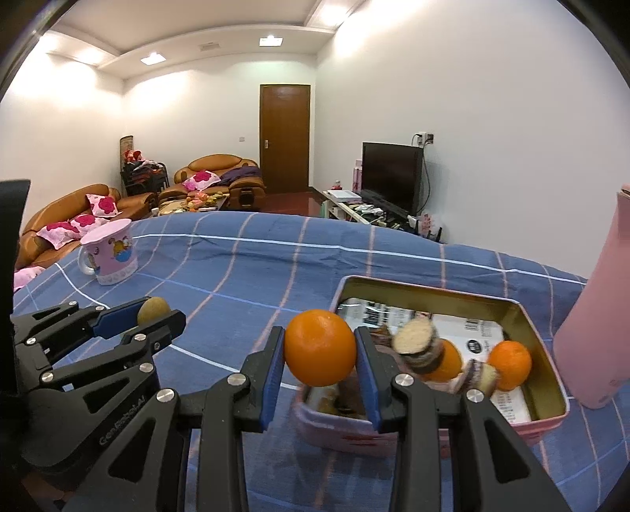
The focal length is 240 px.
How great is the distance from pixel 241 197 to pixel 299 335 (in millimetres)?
3254

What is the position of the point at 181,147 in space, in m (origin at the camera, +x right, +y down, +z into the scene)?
(-2.341, -2.125, 3.294)

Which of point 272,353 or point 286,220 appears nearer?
point 272,353

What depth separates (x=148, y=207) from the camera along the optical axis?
2.625m

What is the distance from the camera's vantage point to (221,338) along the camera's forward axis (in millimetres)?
214

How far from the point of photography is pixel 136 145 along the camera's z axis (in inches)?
116.52

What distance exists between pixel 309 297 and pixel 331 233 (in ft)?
0.283

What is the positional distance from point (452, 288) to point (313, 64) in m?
4.780

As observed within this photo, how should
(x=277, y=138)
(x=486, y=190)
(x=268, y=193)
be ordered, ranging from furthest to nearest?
(x=268, y=193) → (x=277, y=138) → (x=486, y=190)

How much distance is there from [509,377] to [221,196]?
2.423 meters

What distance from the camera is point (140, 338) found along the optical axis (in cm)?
10.0

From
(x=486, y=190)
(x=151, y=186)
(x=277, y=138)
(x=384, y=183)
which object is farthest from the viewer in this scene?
(x=277, y=138)

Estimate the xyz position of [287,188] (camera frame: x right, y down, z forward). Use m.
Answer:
(-0.549, -1.525, 4.242)

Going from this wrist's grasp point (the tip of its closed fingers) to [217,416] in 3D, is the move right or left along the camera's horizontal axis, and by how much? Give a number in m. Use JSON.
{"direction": "left", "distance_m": 0.029}

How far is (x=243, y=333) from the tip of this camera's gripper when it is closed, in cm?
12.1

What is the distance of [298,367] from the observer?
100mm

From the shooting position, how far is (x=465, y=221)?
1145mm

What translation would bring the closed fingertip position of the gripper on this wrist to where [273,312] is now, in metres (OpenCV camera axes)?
(-0.047, 0.007, 0.123)

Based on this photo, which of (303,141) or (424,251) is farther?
(303,141)

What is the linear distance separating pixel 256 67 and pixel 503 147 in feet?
13.655

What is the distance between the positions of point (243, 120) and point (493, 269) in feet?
14.302

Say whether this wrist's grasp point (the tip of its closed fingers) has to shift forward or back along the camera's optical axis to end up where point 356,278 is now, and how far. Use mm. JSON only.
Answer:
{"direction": "forward", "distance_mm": 102}

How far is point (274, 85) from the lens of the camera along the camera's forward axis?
324.6cm

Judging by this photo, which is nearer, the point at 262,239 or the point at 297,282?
the point at 297,282

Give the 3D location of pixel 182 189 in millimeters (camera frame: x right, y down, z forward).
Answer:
(-1888, -1143, 2856)

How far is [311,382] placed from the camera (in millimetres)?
101

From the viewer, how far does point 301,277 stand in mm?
285
